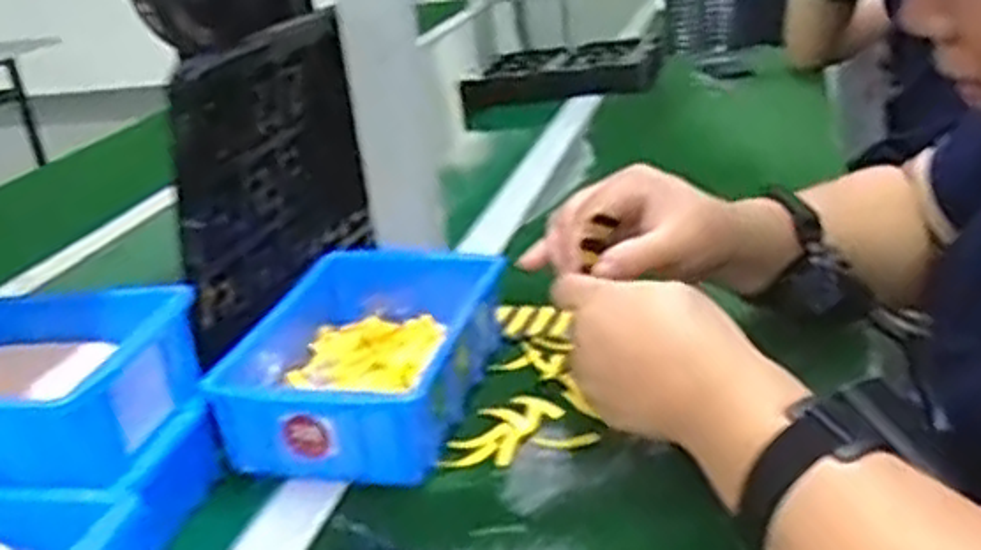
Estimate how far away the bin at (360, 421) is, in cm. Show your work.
Edge pixels: (206, 374), (483, 374)
True size ≈ 18.0 cm
Size in the image = 483 − 206 = 277 px
Focal length ≈ 1030 px
Depth = focal length × true size / size in the image = 1030 × 18.0 / 277 = 66.9 cm
